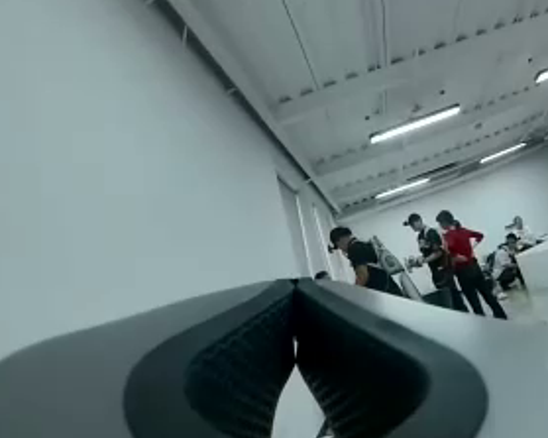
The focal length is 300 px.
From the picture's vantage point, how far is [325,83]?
2.601 meters

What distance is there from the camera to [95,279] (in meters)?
0.802

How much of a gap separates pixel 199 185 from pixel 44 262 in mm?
916

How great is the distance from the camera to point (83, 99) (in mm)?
847

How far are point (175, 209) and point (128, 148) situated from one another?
0.332 m

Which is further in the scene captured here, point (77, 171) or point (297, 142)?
point (297, 142)

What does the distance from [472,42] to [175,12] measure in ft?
9.151

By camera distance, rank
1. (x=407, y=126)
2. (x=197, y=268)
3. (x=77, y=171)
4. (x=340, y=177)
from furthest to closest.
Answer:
(x=340, y=177), (x=407, y=126), (x=197, y=268), (x=77, y=171)

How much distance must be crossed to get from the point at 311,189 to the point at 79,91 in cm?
423.6

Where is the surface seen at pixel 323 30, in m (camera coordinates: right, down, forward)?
(0.375, -1.429, 1.939)

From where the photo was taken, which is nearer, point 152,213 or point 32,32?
point 32,32

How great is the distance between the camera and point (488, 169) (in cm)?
529.5

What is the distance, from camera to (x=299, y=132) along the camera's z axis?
11.066 feet

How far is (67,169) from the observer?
0.770 metres

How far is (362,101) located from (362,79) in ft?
1.442

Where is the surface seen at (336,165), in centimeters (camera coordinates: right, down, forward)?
(93.2, -76.3, 430.1)

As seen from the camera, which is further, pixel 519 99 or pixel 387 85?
pixel 519 99

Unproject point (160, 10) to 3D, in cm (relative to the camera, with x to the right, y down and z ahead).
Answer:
(-70.7, -118.6, 140.9)

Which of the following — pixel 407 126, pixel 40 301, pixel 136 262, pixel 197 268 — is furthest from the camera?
pixel 407 126

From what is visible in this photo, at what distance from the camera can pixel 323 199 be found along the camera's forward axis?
17.774 feet

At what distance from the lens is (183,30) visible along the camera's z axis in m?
1.674

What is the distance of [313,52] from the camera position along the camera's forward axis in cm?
215.3

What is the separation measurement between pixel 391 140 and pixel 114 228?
3992 mm
